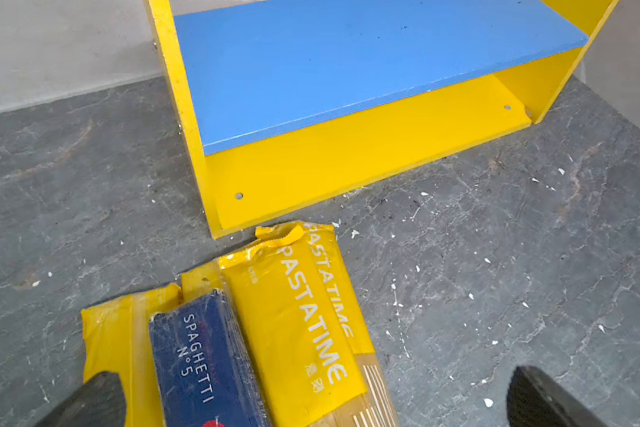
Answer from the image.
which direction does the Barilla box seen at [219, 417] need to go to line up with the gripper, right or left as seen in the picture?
Right.
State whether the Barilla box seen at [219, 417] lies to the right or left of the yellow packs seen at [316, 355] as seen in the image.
Left.
